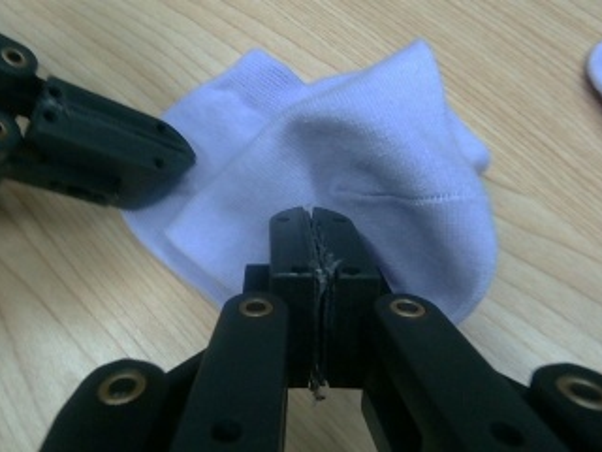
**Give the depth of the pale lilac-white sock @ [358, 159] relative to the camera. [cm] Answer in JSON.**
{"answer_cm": 8.6}

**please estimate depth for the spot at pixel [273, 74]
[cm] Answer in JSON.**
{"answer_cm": 12.3}

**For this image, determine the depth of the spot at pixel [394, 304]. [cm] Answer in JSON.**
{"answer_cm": 7.2}

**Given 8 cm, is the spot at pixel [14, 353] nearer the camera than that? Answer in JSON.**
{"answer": false}

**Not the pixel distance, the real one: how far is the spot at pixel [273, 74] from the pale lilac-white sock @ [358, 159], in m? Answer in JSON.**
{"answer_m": 0.053}

